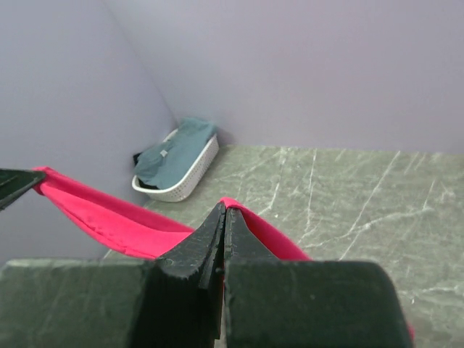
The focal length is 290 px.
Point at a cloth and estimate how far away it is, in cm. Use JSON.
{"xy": [163, 163], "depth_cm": 107.3}
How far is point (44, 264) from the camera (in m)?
0.034
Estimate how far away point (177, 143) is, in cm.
113.0
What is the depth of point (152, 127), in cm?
110.5
